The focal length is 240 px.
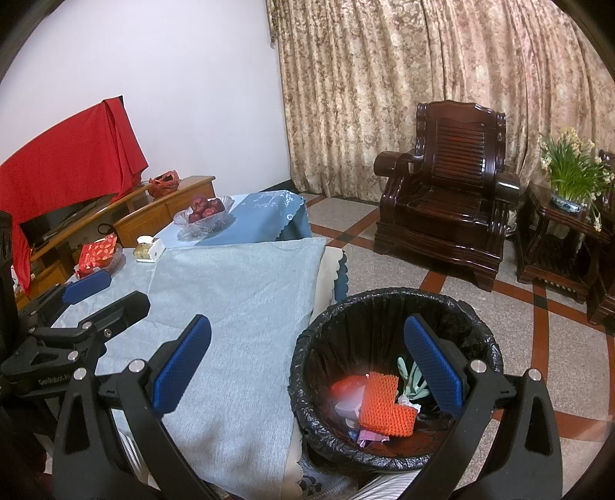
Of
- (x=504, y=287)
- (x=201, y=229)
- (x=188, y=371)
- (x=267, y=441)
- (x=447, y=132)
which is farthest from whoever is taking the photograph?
(x=447, y=132)

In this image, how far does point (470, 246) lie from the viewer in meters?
1.016

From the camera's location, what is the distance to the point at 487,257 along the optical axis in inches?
37.21

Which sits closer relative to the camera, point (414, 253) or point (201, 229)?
point (201, 229)

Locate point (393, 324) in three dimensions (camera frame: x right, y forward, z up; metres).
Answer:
(0.174, 0.447, -0.148)

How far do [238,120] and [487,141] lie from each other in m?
2.164

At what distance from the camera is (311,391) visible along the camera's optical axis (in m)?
0.294

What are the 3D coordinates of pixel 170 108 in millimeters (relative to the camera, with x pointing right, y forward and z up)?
(-1142, 1442, 1191)

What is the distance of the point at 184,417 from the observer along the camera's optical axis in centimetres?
27.3

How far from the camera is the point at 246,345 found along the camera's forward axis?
1.315ft

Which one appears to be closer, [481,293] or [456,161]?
[481,293]

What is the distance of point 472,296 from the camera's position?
3.286ft

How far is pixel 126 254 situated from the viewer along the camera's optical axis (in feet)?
2.686

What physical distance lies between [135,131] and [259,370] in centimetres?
193.3

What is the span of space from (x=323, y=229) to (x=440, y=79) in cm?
155.8

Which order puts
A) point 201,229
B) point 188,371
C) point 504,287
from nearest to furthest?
1. point 188,371
2. point 201,229
3. point 504,287

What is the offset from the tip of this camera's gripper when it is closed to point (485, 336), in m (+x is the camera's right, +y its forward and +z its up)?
(0.296, 0.164, -0.106)

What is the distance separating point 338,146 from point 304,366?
87.99 inches

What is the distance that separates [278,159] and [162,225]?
158.4 centimetres

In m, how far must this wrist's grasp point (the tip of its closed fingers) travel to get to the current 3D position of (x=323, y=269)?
0.471

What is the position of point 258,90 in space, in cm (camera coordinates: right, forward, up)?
(-52.0, 202.0, 170.4)

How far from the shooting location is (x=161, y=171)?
1588 mm

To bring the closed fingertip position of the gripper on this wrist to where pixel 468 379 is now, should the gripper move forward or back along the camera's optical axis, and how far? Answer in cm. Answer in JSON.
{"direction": "back", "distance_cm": 6.7}

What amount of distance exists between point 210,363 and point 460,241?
1.218 m

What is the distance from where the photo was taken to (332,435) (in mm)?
228

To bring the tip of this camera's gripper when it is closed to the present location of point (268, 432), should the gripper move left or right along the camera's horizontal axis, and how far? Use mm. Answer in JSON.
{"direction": "left", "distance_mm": 56}

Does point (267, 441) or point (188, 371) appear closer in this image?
point (188, 371)
